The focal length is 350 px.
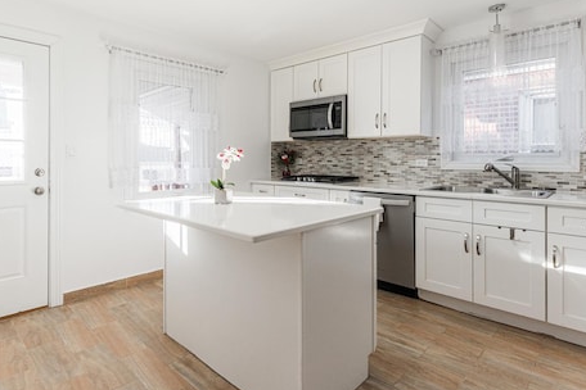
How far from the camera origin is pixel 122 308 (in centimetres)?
271

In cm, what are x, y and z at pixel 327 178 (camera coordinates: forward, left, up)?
(377, -35, 19)

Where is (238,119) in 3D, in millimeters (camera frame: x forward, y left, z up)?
(3913, 626, 864)

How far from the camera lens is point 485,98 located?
9.68 ft

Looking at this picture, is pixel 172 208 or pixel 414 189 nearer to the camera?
pixel 172 208

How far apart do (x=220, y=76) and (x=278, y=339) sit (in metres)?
2.91

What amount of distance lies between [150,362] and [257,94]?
3.00m

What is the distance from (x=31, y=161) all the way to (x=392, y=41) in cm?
309

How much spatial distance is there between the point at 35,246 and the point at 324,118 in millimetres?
2707

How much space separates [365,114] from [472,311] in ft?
6.04

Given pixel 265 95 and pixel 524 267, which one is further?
pixel 265 95

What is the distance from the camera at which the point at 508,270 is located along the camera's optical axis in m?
2.45

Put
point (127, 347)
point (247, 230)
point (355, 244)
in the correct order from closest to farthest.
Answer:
1. point (247, 230)
2. point (355, 244)
3. point (127, 347)

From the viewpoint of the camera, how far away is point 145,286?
3.17 meters

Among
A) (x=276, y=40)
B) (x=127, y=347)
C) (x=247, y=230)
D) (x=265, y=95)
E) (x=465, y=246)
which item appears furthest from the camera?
(x=265, y=95)

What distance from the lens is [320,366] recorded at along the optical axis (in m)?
1.59

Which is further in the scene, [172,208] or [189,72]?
[189,72]

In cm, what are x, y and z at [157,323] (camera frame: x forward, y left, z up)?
(247, 93, -87)

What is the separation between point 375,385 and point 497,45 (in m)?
2.60

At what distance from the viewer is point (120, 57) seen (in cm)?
290

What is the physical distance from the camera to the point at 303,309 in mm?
1480

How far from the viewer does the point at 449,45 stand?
10.1 ft

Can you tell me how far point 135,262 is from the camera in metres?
3.19
